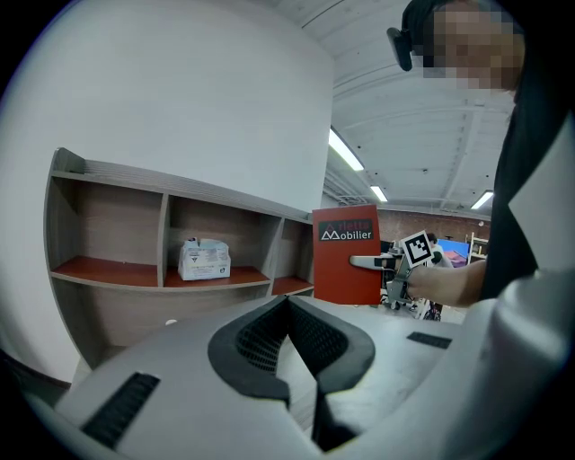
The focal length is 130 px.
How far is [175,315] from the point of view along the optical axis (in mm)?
338

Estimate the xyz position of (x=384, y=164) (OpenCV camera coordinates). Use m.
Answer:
(2.141, -1.433, 2.455)

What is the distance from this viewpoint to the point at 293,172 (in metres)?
0.593

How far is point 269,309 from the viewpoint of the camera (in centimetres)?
8.6

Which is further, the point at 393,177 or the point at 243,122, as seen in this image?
the point at 393,177

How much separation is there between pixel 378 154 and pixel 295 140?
2.622 metres

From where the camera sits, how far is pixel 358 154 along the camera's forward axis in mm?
2417

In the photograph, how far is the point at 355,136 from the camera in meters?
1.916

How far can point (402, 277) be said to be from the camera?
237 millimetres

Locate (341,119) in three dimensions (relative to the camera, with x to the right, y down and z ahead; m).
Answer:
(0.811, -1.667, 1.628)

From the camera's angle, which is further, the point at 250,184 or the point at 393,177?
the point at 393,177

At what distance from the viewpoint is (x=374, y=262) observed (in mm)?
274

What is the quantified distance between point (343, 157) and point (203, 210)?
87.52 inches

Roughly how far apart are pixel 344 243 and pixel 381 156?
300.4cm

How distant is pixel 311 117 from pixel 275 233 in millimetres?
683

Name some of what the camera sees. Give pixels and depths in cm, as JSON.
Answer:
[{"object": "book", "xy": [346, 261], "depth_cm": 31.2}]

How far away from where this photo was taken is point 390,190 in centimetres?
358.0

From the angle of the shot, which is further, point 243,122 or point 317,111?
point 317,111
